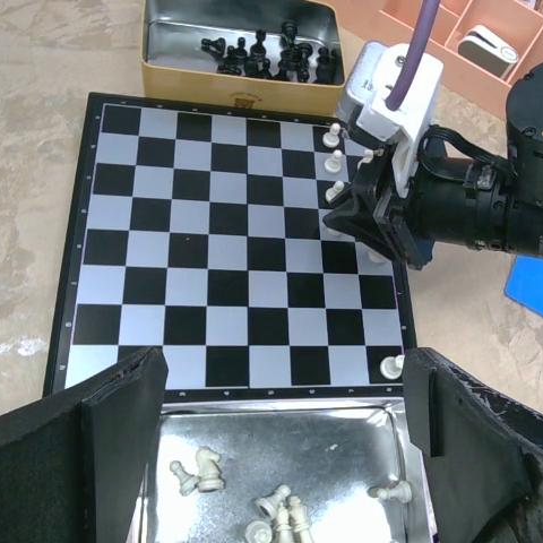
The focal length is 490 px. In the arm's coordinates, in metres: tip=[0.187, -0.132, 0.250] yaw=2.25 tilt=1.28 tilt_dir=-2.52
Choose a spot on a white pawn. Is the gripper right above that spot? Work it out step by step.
White pawn: at (207, 457)
Where the gripper would land: (236, 444)
Gap right in the image: about -0.021 m
Gap up in the image: about -0.010 m
Image right, in the arm's axes = (cos(yaw), sin(yaw)) = (cos(2.25), sin(2.25)) = (-0.628, 0.778)
Image up, in the arm's axes = (-sin(yaw), cos(yaw)) = (-0.778, -0.628)
Move = gap right * image right + gap up * image up = -0.021 * (-0.628, 0.778) + (-0.010) * (-0.778, -0.628) = (0.021, -0.010) m
Target = tip + move = (0.187, -0.132) + (0.021, -0.010) = (0.208, -0.142) m
Length of the move = sqrt(0.021^2 + (-0.010)^2) = 0.023 m
Lined up (within 0.02 m)? 0.023 >= 0.02, so no
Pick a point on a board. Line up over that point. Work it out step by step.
Board: at (210, 274)
Where the gripper would land: (236, 444)
Gap right in the image: about -0.031 m
Gap up in the image: about 0.128 m
Image right, in the arm's axes = (cos(yaw), sin(yaw)) = (cos(2.25), sin(2.25)) = (-0.628, 0.778)
Image up, in the arm's axes = (-sin(yaw), cos(yaw)) = (-0.778, -0.628)
Move = gap right * image right + gap up * image up = -0.031 * (-0.628, 0.778) + 0.128 * (-0.778, -0.628) = (-0.080, -0.105) m
Target = tip + move = (0.187, -0.132) + (-0.080, -0.105) = (0.107, -0.237) m
Length of the move = sqrt((-0.080)^2 + (-0.105)^2) = 0.132 m
Already lined up (within 0.02 m)? 0.132 >= 0.02, so no
